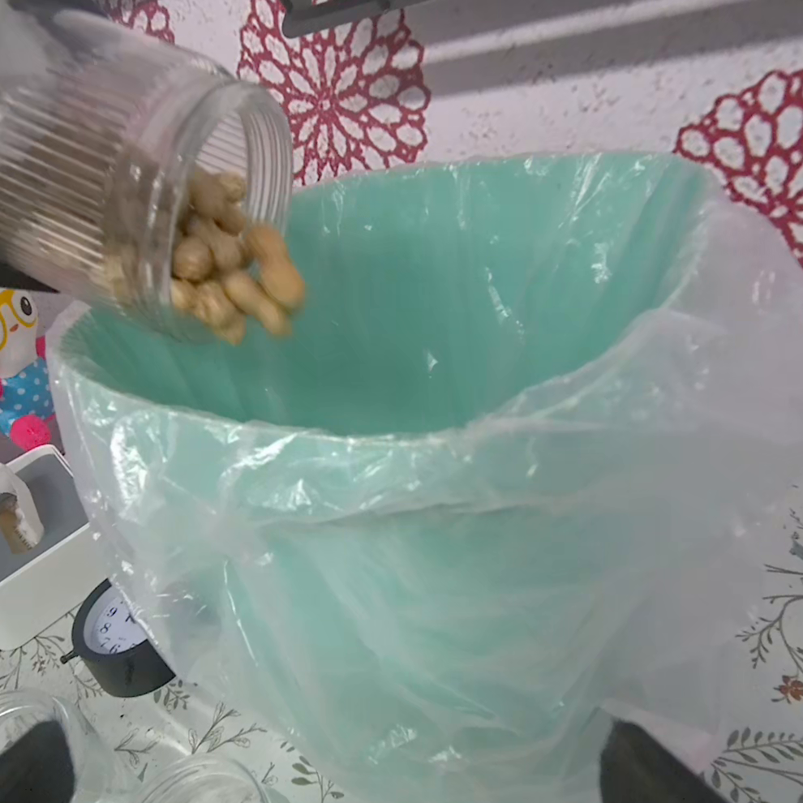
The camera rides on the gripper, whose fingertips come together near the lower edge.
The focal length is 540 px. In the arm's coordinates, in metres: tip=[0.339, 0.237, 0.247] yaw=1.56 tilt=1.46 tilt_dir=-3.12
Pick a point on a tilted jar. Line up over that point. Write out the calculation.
Tilted jar: pixel (70, 155)
Where the gripper would land: below the image
Error right in the image ≈ -0.052 m
Error up in the image ≈ 0.107 m
Image right, in the arm's axes = (cos(yaw), sin(yaw)) = (cos(1.56), sin(1.56)) = (0.011, 1.000)
Image up, in the arm's axes = (-sin(yaw), cos(yaw)) = (-1.000, 0.011)
Move = error right × image right + error up × image up = -0.052 × (0.011, 1.000) + 0.107 × (-1.000, 0.011) = (-0.108, -0.051) m
Goal = tip + move = (0.339, 0.237) + (-0.108, -0.051) = (0.231, 0.186) m
Length of the move = √((-0.108)² + (-0.051)²) = 0.119 m
Lined up before moving (within 0.02 m)? 0.119 ≥ 0.02, so no
